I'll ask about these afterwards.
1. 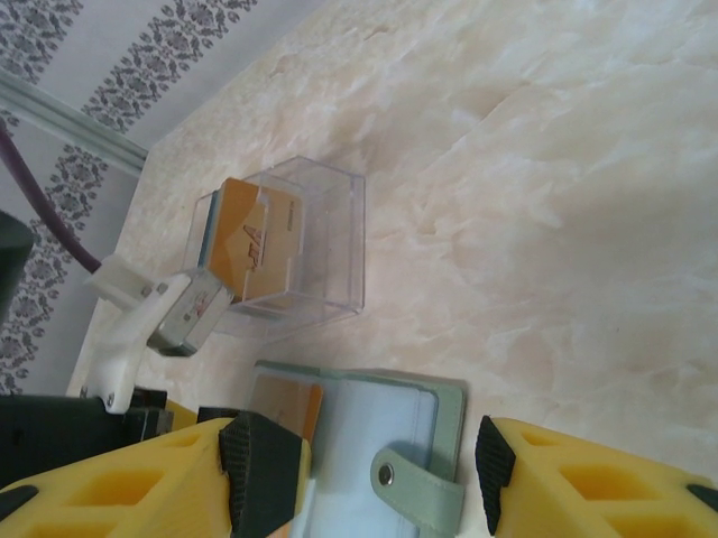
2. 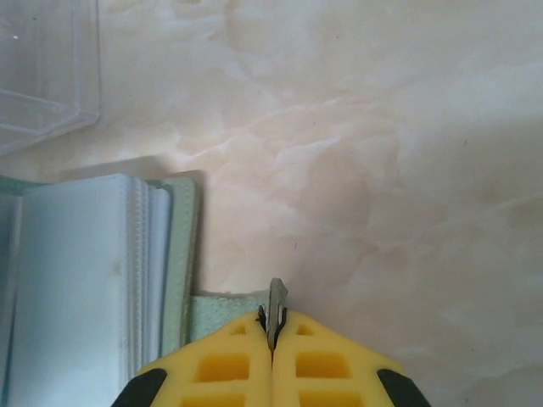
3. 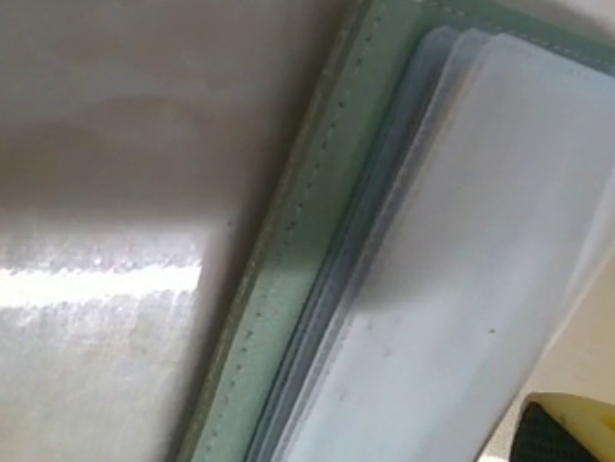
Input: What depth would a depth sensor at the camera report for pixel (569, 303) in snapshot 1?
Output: About 18.8 cm.
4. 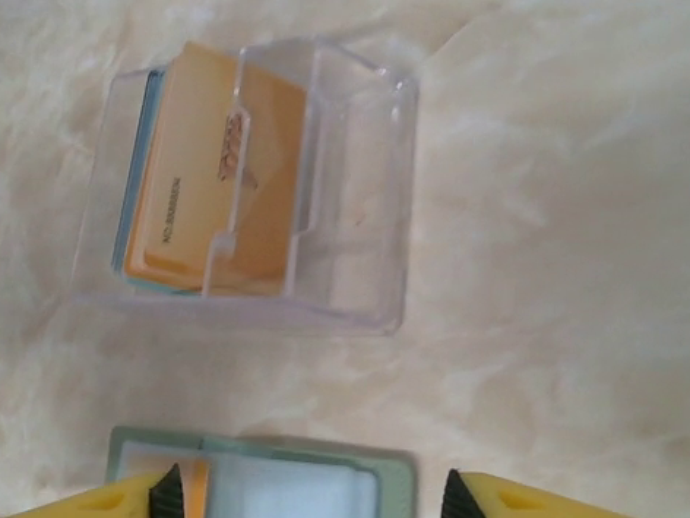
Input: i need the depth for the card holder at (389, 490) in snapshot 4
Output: Maybe 19.5 cm.
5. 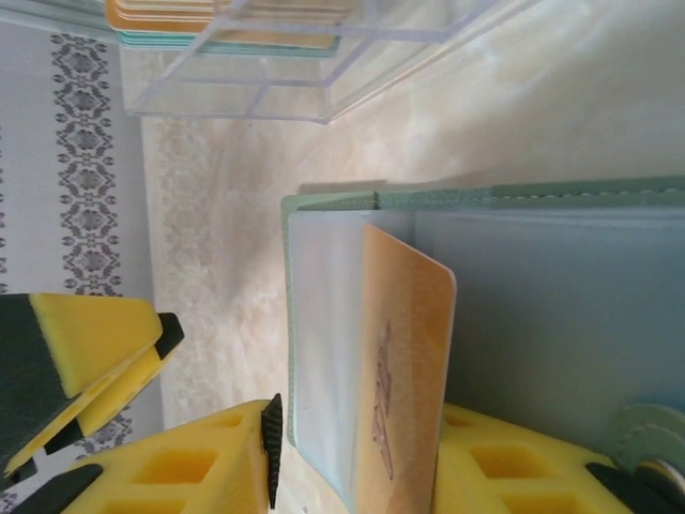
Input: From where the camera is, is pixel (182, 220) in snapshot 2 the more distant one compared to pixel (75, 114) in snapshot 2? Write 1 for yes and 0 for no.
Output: 0
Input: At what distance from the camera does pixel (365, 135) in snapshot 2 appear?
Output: It's 10.0 cm away.
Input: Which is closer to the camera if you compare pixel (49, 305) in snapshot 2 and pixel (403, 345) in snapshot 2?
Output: It's pixel (403, 345) in snapshot 2.
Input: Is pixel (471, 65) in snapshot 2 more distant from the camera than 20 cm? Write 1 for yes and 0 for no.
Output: 0
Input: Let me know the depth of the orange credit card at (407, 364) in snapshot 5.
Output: 8.0 cm from the camera.
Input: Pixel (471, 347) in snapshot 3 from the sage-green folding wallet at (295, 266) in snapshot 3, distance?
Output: It comes to 4.1 cm.
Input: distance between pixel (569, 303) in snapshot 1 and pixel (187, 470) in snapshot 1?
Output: My estimate is 16.8 cm.
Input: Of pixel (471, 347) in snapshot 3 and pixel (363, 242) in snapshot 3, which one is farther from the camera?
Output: My answer is pixel (471, 347) in snapshot 3.
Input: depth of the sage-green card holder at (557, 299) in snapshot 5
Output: Close to 8.2 cm.
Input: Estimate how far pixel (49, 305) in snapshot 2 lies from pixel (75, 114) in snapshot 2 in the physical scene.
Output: Approximately 8.3 cm.
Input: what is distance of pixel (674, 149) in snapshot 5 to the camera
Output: Maybe 6.4 cm.
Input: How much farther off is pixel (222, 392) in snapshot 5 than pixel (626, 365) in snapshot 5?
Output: Pixel (222, 392) in snapshot 5 sits 22.5 cm further back.
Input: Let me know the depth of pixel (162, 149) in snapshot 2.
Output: It's 12.8 cm away.
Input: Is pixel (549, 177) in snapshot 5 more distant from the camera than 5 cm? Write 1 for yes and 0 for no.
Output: 1
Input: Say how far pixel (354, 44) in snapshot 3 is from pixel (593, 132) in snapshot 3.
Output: About 4.8 cm, straight-line.
